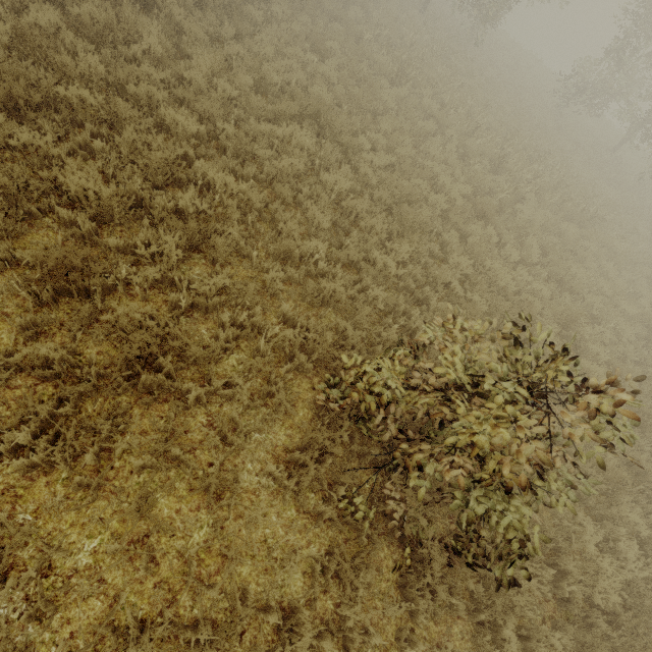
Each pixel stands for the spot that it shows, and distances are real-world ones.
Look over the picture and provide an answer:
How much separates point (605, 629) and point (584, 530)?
1.10 meters

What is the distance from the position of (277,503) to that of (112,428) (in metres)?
1.96

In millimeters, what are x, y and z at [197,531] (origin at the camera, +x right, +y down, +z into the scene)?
(-1327, 2114, 3357)

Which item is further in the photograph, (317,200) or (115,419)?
(317,200)

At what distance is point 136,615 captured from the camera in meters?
2.85

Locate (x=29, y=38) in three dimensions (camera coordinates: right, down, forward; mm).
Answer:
(-4790, -4642, 5258)

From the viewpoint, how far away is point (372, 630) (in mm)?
3082

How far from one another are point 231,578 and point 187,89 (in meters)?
8.38

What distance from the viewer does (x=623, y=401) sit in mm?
2447

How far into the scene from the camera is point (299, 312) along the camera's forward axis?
4996 millimetres

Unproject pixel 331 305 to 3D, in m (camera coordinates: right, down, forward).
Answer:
(0.09, -0.33, 5.11)

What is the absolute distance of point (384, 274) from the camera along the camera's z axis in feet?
19.7

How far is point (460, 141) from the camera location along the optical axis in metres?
11.1

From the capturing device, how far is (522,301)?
7.65m

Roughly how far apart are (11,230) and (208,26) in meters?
7.69

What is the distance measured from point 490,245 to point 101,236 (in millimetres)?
8425

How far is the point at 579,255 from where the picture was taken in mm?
9961

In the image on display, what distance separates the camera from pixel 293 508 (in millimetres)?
3812

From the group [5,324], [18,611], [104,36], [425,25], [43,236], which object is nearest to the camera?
[18,611]

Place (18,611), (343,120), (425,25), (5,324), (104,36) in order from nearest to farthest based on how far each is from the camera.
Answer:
(18,611) < (5,324) < (104,36) < (343,120) < (425,25)

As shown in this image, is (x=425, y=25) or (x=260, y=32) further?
(x=425, y=25)

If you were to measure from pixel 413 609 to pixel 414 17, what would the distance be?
958 inches

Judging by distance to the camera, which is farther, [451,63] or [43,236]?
[451,63]
